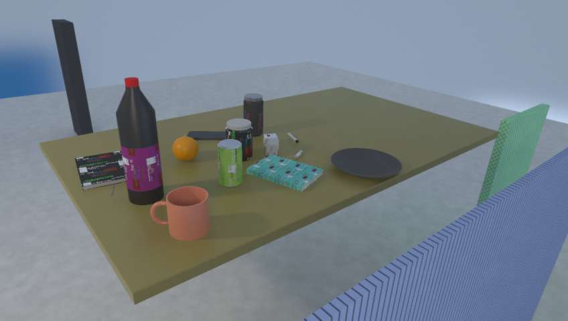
The picture puts the book seen at (100, 170) at a depth of 1.11 meters.
From the lens, the can seen at (230, 162) is about 1.03 meters away.
Of the bottle seen at (139, 146) and the spot at pixel (348, 156), the more distant from the viewpoint is the spot at pixel (348, 156).
The picture puts the spot at pixel (299, 149) at a depth of 1.33 meters.
